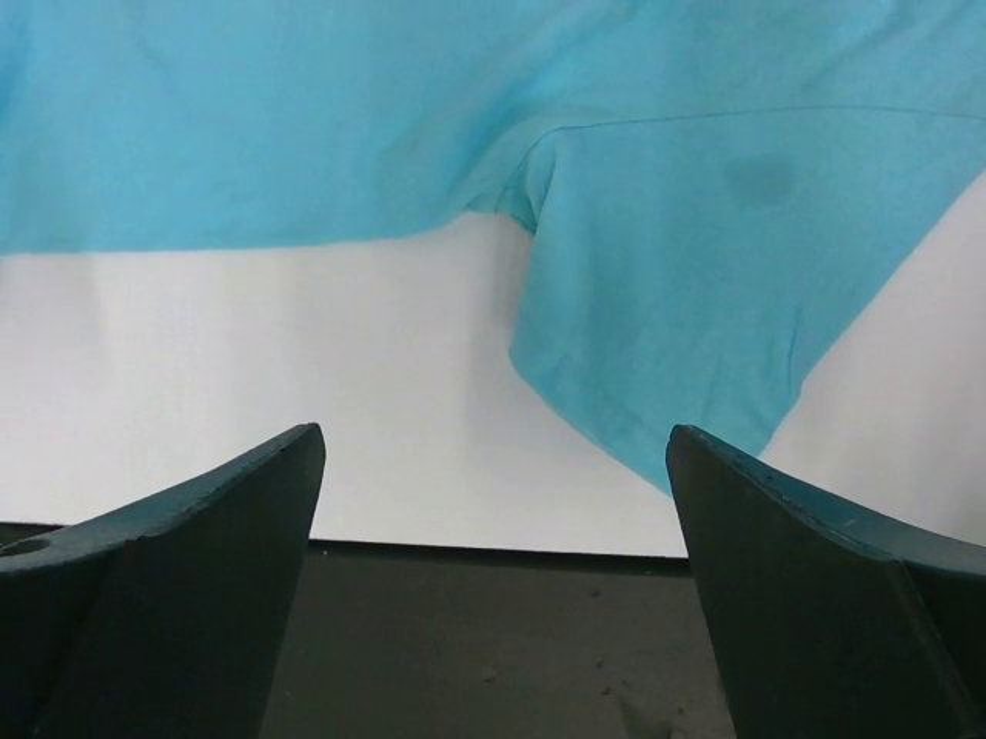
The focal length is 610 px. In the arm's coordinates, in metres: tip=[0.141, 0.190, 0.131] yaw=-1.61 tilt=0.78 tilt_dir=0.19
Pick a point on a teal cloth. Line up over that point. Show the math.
Teal cloth: pixel (724, 168)
Spot straight below the gripper: (551, 384)
Gap right in the image ≈ 0.066 m
Gap up in the image ≈ 0.085 m
Image right, in the arm's axes = (cos(yaw), sin(yaw)) = (cos(-1.61), sin(-1.61)) = (-0.039, -0.999)
Image up, in the arm's axes = (-sin(yaw), cos(yaw)) = (0.999, -0.039)
Move = gap right × image right + gap up × image up = 0.066 × (-0.039, -0.999) + 0.085 × (0.999, -0.039) = (0.082, -0.069) m
Target = tip + move = (0.141, 0.190) + (0.082, -0.069) = (0.223, 0.121) m
Distance to move = √(0.082² + (-0.069)²) = 0.107 m
Already lined up (within 0.02 m)? 0.107 ≥ 0.02, so no
